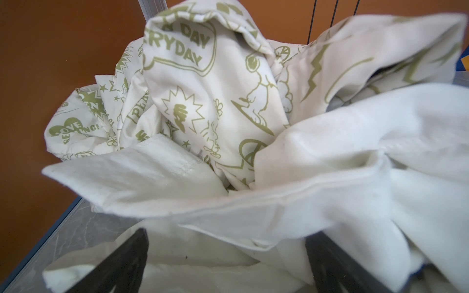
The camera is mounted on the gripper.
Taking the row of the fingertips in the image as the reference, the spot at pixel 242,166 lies above it.
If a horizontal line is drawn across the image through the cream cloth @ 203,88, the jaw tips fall below it.
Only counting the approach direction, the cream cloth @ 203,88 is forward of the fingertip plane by 0.057 meters.
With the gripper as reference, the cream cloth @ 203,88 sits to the left.
